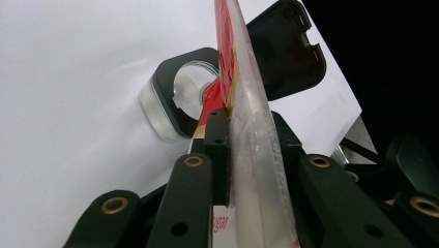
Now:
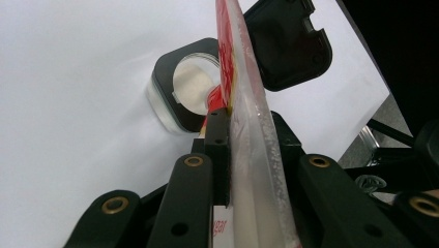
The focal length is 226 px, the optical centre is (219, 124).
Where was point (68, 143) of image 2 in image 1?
[54, 147]
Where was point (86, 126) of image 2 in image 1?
[74, 130]
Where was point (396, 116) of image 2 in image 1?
[362, 134]
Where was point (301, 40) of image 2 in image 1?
[298, 53]
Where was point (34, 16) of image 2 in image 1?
[26, 13]
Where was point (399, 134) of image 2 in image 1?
[365, 151]
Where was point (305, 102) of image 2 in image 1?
[290, 115]
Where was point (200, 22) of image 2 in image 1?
[194, 34]
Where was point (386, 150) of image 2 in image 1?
[355, 166]
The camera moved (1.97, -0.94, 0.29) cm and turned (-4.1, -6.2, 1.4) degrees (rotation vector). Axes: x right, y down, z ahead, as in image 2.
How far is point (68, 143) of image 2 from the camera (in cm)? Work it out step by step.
Same point in image 1: (54, 147)
Lens distortion: small
Corrected for the turn = (54, 147) rotated by (4.1, 6.2, -1.4) degrees = (90, 133)
Parallax in x = 90 - 68 = 22 px
Pixels from centre = 90 - 219 = -129 px
Depth = (focal length · move right - pixels from centre · move ahead) / parallax = (226 · 1.97 - (-129) · 0.29) / 22 = (445.22 - (-37.41)) / 22 = 482.63 / 22 = 21.9 cm
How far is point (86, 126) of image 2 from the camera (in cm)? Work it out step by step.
Same point in image 1: (74, 130)
Lens distortion: small
Corrected for the turn = (74, 130) rotated by (4.1, 6.2, -1.4) degrees = (106, 117)
Parallax in x = 106 - 86 = 20 px
Pixels from centre = 106 - 219 = -113 px
Depth = (focal length · move right - pixels from centre · move ahead) / parallax = (226 · 1.97 - (-113) · 0.29) / 20 = (445.22 - (-32.77)) / 20 = 477.99 / 20 = 23.9 cm
